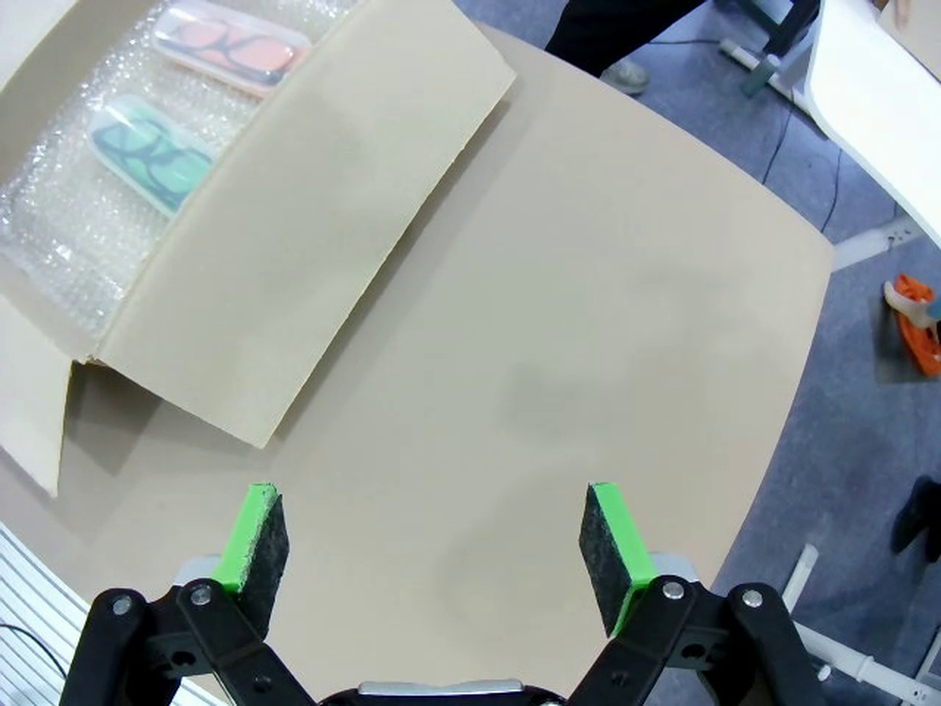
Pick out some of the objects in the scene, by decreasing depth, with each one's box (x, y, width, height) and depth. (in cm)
1. orange shoe: [884, 274, 57, 103], 138.7 cm
2. white table: [804, 0, 137, 266], 47.2 cm
3. white table: [0, 29, 832, 667], 38.9 cm
4. pink plastic case: [153, 0, 159, 97], 35.7 cm
5. clear bubble wrap: [0, 0, 359, 341], 34.6 cm
6. cardboard box: [0, 0, 515, 494], 30.1 cm

